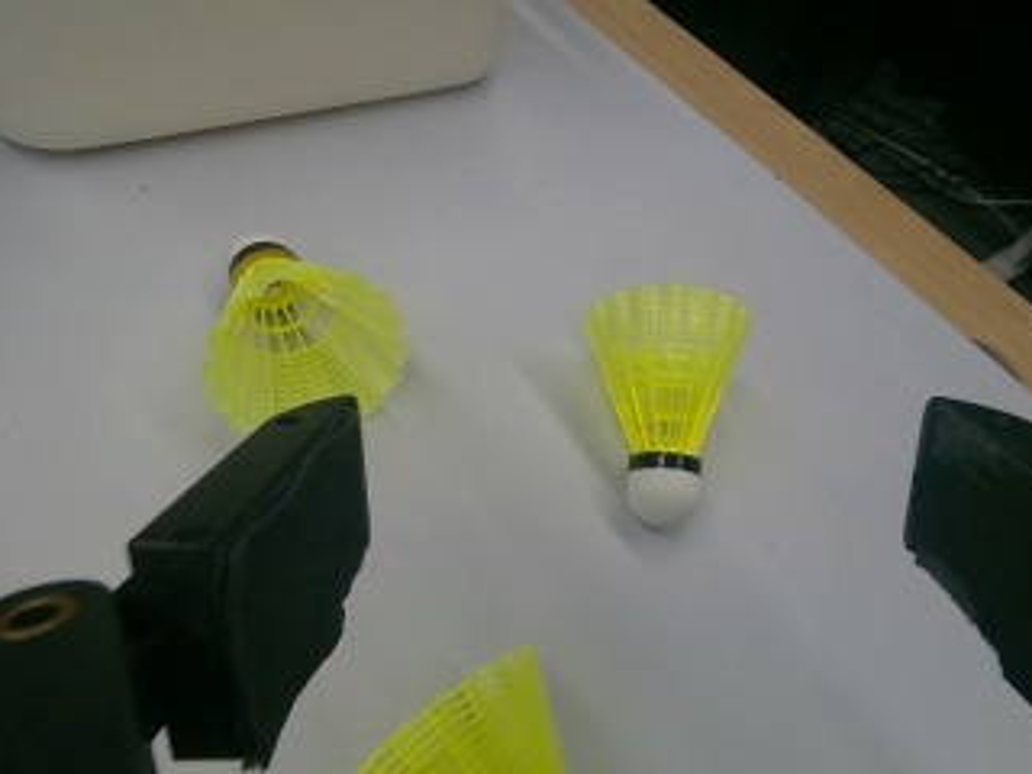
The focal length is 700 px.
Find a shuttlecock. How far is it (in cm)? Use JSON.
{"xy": [307, 346], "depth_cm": 25.8}
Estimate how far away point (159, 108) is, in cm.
29.3
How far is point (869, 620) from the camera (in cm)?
25.2
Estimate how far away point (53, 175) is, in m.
0.285
